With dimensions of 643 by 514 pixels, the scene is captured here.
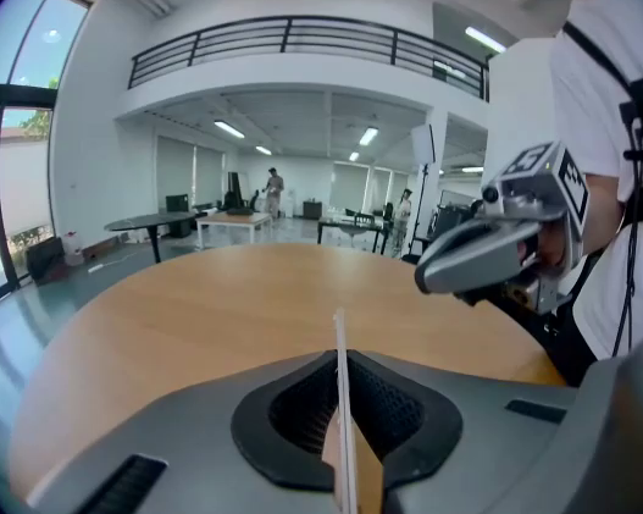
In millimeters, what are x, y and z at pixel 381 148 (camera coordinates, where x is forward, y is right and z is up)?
(4169, 1471, 2786)

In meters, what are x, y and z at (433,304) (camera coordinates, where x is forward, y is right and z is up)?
(0.363, 0.251, -0.107)

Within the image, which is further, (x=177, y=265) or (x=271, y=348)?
(x=177, y=265)

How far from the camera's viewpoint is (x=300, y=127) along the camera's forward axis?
3.776 m

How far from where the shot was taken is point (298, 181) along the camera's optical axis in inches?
190.77

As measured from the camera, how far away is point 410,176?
4258mm

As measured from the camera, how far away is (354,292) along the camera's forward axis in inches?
15.85

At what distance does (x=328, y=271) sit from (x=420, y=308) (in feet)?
0.816

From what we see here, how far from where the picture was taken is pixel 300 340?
0.260 metres

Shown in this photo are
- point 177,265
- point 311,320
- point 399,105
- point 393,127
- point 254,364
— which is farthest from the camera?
point 393,127

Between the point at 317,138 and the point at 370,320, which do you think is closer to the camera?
the point at 370,320

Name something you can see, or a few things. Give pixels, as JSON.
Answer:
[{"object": "thin white card", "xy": [342, 416]}]

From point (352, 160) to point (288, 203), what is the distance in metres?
2.045

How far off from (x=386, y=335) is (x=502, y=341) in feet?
0.806

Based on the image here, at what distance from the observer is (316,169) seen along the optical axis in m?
4.691

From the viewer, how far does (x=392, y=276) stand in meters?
0.494

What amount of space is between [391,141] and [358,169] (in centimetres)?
107.9

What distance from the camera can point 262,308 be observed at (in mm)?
326
